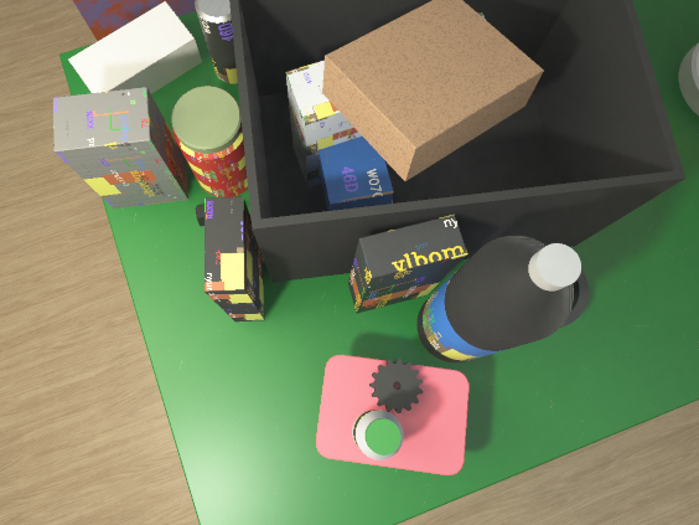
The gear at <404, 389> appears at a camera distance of 582 millimeters.
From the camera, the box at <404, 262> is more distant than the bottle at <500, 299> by 66 millimeters.
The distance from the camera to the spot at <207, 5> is 630 millimeters.
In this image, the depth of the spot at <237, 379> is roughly 665 millimeters.
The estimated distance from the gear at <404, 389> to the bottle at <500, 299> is 185 millimeters.
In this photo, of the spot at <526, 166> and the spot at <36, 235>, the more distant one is the spot at <36, 235>.
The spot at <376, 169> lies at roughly 611 millimeters from the camera.
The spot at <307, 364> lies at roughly 674 millimeters from the camera.
